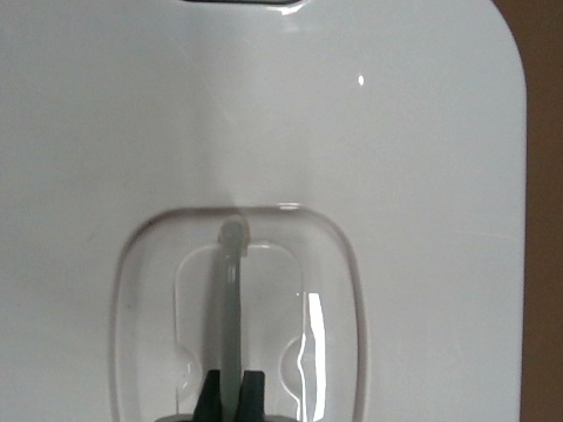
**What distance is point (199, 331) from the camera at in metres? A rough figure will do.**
0.16 m

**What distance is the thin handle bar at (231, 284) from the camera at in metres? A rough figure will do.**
0.16 m

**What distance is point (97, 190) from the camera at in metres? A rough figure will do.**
0.16 m

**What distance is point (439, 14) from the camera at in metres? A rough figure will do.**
0.18 m

